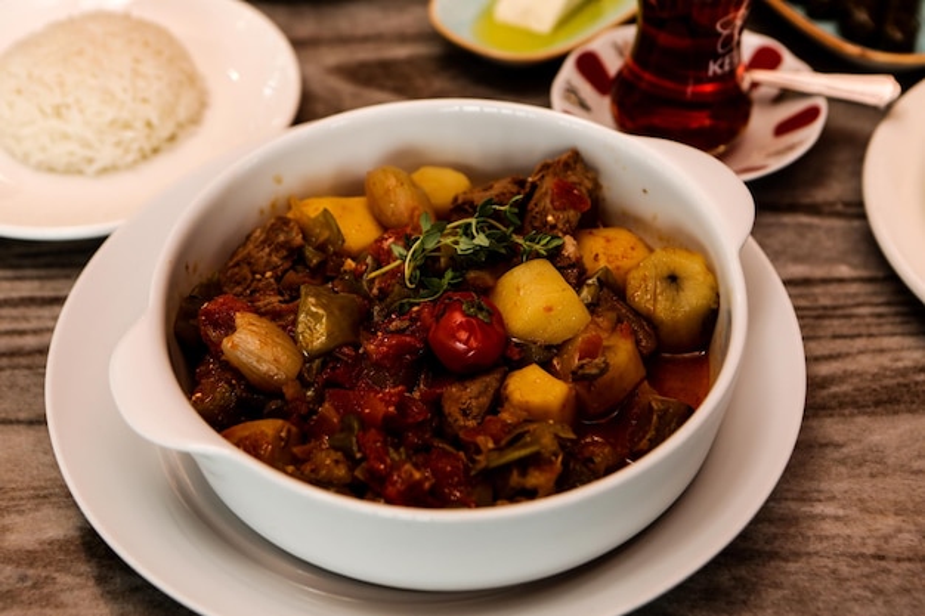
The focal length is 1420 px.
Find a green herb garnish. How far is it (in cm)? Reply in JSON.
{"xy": [464, 248], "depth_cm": 45.9}
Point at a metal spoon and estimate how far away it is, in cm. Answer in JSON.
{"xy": [831, 84], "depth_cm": 59.1}
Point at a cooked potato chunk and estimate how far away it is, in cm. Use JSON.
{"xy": [540, 303], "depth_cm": 45.0}
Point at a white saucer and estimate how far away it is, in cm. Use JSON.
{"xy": [277, 581], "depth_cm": 41.0}
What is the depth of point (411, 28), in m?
0.707
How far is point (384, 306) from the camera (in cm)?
46.1
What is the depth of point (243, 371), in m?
0.438
